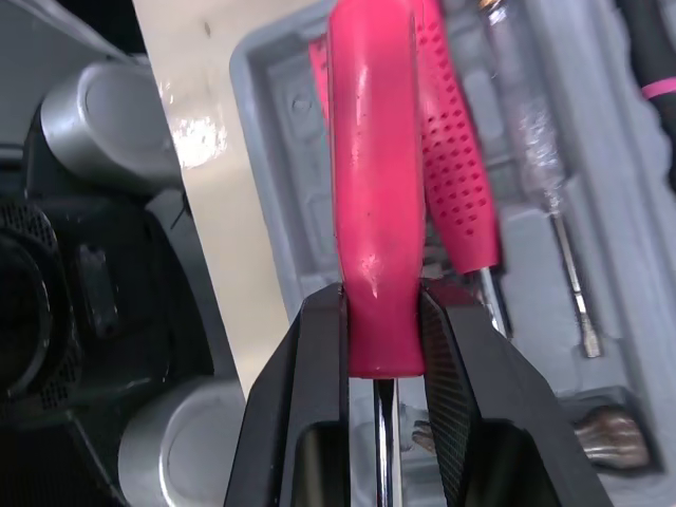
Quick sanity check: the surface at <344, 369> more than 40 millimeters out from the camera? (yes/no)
Yes.
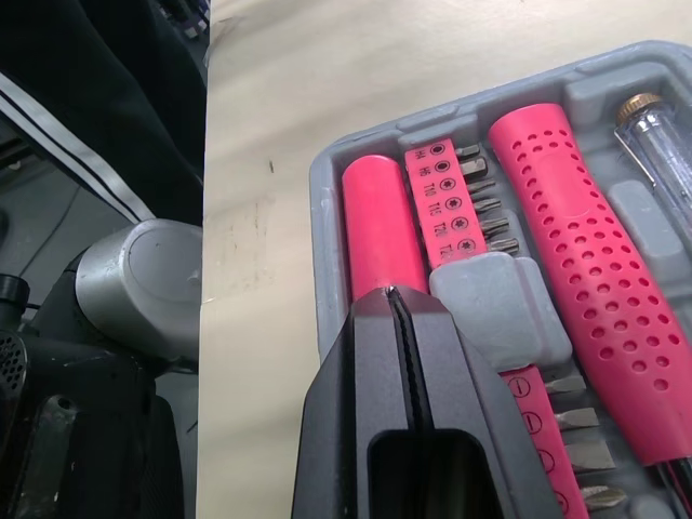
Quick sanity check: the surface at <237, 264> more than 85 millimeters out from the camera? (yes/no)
Yes.
